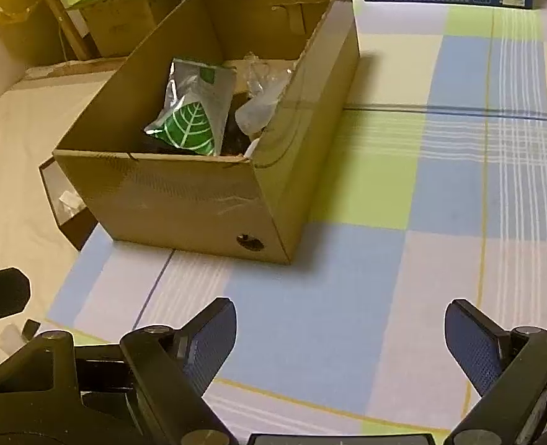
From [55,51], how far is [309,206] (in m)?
1.582

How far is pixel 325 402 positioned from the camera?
32.7cm

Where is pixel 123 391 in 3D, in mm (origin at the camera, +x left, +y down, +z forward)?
(32, 35, 89)

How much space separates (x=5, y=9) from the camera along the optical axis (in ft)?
4.323

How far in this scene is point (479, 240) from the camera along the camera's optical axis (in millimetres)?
375

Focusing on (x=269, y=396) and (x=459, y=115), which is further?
(x=459, y=115)

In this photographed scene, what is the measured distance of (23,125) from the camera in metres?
1.321

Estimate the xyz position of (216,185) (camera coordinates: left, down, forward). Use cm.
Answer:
(4.3, -2.8, 34.7)

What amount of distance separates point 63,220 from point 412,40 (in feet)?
2.220

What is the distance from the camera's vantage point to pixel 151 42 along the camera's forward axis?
506mm

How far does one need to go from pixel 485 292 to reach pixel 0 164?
1342mm

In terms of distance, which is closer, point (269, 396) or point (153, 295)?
point (269, 396)

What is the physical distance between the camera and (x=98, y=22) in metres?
1.290

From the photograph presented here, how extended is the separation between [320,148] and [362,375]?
0.231m

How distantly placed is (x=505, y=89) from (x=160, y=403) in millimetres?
544

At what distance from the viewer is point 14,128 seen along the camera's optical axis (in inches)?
52.43

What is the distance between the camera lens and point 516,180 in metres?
0.405

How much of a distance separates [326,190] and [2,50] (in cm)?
162.1

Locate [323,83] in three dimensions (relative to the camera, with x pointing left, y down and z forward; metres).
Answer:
(-0.049, -0.140, 0.450)

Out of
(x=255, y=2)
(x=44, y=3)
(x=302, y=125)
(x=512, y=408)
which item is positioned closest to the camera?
(x=512, y=408)

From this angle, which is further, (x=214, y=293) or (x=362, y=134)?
(x=362, y=134)

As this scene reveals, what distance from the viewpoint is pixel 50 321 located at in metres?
0.441

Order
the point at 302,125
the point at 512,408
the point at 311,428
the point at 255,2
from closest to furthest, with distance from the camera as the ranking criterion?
the point at 512,408
the point at 311,428
the point at 302,125
the point at 255,2
